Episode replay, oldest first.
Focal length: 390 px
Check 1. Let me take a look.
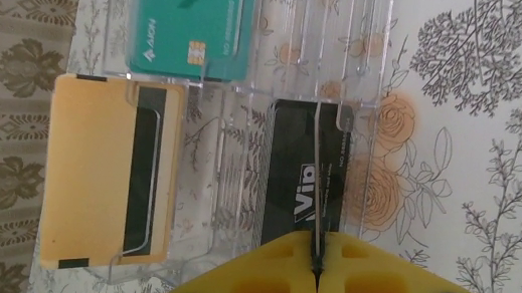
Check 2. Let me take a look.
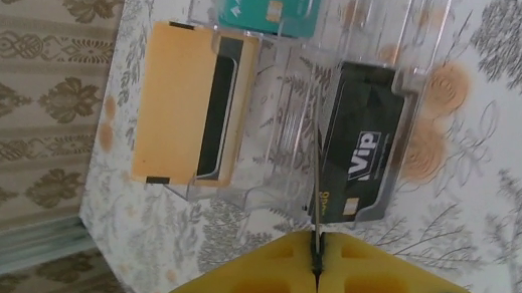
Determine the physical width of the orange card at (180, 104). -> about 2.2 inches
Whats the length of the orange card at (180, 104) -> about 3.6 inches
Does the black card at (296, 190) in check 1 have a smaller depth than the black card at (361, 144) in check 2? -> yes
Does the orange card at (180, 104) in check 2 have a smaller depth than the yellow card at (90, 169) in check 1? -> no
